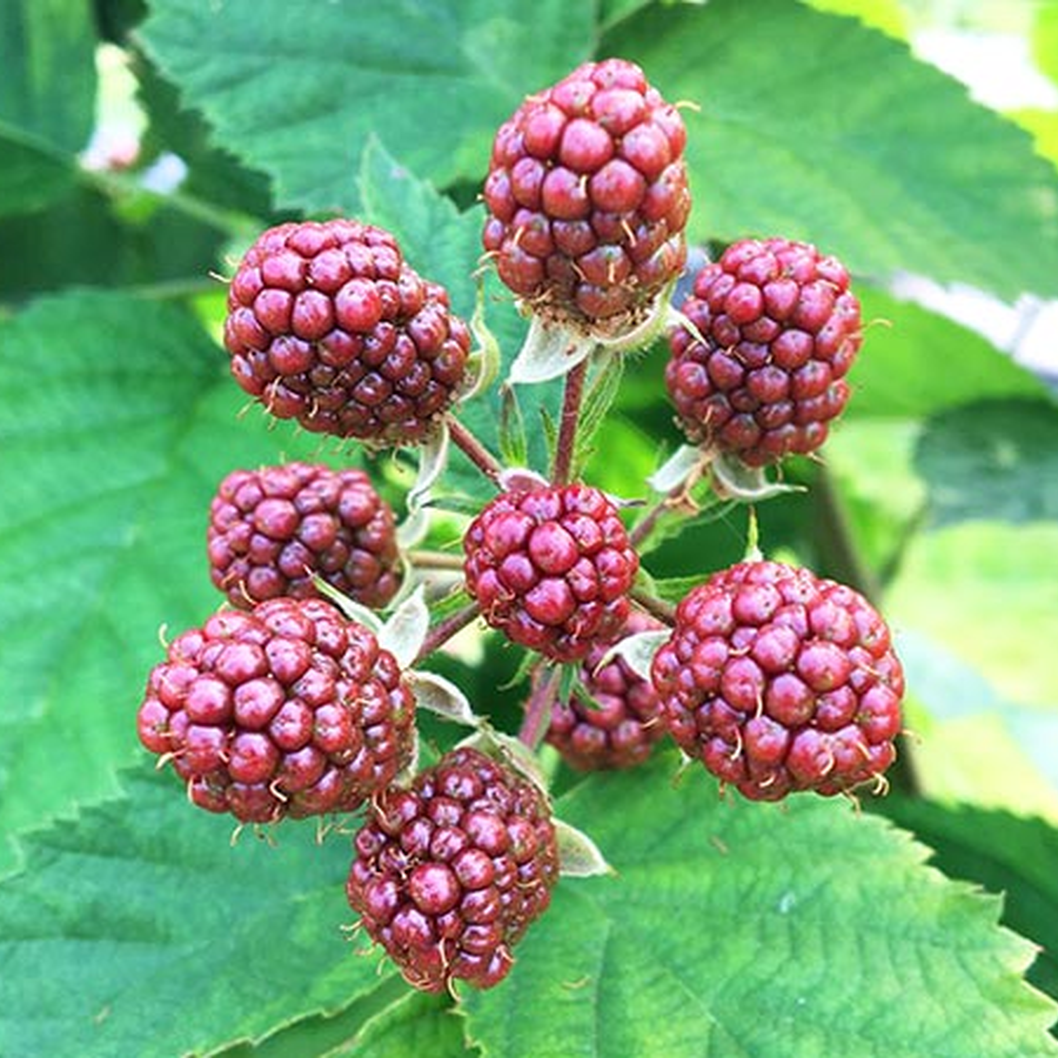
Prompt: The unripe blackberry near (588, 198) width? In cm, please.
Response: It measures about 1.5 cm.

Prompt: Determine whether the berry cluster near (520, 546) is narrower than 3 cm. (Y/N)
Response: N

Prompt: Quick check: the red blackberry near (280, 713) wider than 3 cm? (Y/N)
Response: N

